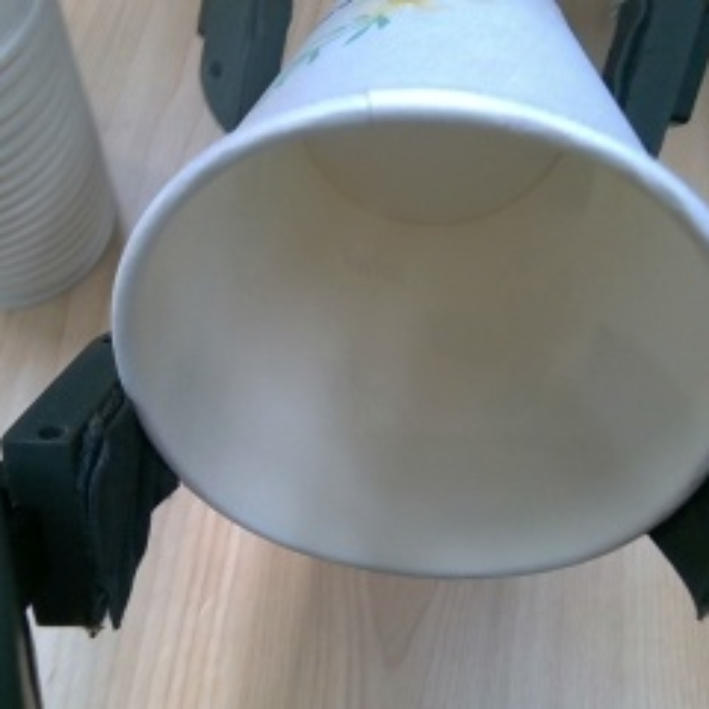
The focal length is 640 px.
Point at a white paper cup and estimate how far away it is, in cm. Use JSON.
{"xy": [435, 302], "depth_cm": 11.1}
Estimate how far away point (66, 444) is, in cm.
6.6
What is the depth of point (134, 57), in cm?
24.5
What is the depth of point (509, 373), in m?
0.10
